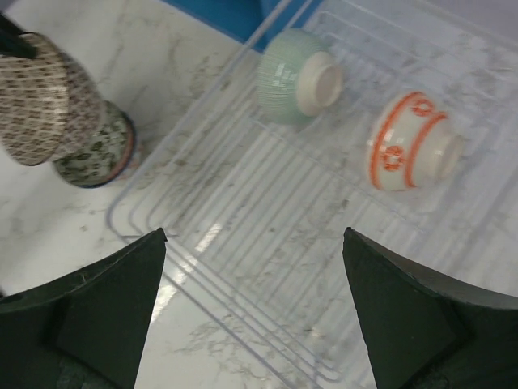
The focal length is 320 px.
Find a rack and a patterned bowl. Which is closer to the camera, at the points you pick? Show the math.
Rack: at (254, 198), depth: about 43.2 cm
Patterned bowl: at (299, 76), depth: about 33.7 cm
Comparison: 33.7 < 43.2
Answer: patterned bowl
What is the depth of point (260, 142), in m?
0.451
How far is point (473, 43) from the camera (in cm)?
44.7
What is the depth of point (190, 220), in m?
0.436
